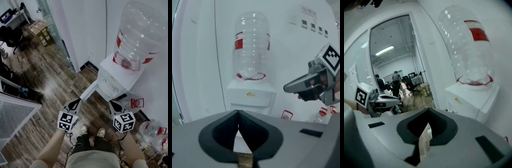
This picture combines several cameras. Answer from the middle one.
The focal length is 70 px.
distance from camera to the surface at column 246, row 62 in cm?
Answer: roughly 41.0 cm
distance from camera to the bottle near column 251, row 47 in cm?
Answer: roughly 36.6 cm
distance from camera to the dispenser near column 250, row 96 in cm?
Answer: roughly 40.8 cm
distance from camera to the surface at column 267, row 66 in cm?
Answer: roughly 65.6 cm
